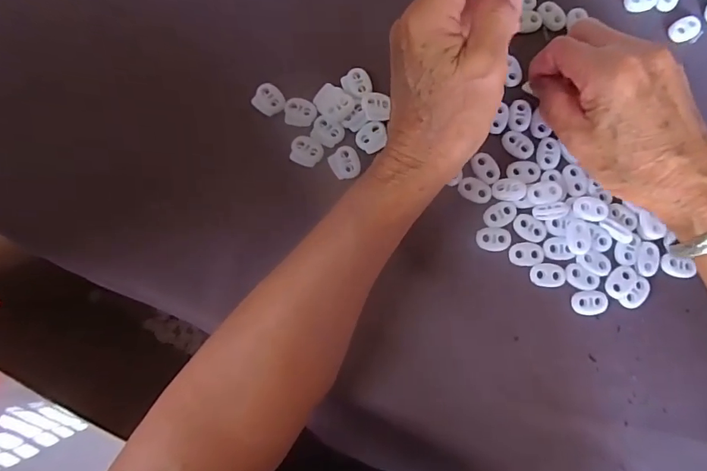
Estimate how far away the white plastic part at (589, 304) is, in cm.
29.0
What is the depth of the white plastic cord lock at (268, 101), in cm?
31.0
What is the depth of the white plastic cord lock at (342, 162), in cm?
30.2
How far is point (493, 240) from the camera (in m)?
0.29
